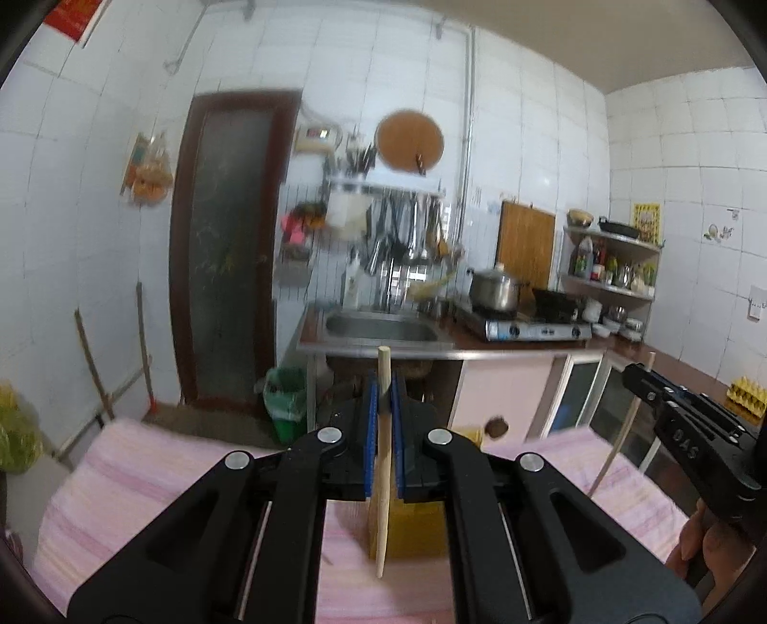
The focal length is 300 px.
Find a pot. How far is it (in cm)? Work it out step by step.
Pixel: (493, 289)
Opposite edges: (495, 266), (497, 311)
Span in the image = √((497 − 495)² + (311 − 266)²) = 45 px
Real span ≈ 20.1 cm
Depth = focal length × real span ÷ span in the image = 300 × 20.1 ÷ 45 = 134.0 cm
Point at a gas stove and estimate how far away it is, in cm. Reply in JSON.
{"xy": [523, 328], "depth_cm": 118.3}
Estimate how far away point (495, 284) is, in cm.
123.1
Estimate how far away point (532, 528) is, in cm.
4.2
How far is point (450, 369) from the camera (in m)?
1.142
